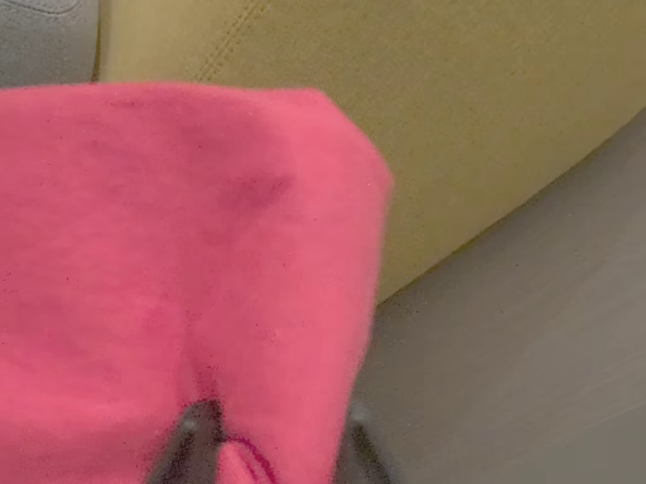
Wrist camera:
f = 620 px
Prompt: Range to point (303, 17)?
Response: Around 38.9 cm.

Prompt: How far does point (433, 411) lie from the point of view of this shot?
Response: Roughly 53.8 cm from the viewpoint.

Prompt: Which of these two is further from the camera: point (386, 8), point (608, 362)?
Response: point (608, 362)

